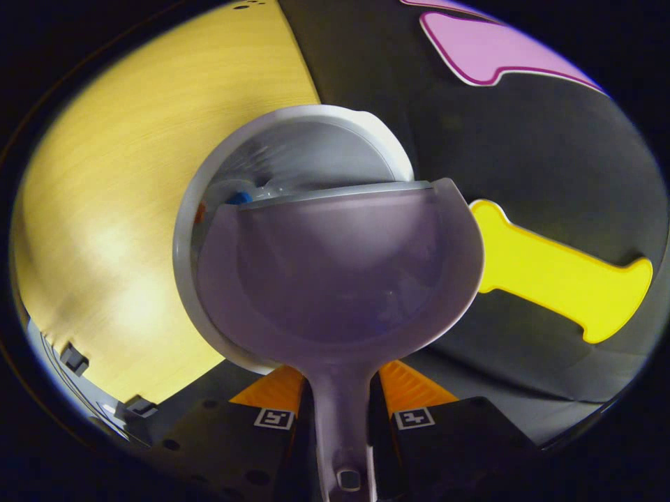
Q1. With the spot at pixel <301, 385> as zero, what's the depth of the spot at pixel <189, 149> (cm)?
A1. around 14.8 cm

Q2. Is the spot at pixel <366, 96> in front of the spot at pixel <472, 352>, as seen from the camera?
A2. yep

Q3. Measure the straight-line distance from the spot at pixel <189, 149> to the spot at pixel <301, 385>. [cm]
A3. around 34.6 cm

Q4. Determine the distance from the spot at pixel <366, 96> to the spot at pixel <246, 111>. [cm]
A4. around 19.3 cm

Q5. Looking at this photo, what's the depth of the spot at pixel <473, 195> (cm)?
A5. around 24.1 cm

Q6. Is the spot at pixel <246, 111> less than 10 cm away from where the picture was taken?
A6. nope

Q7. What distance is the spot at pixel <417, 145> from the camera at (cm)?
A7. around 26.6 cm

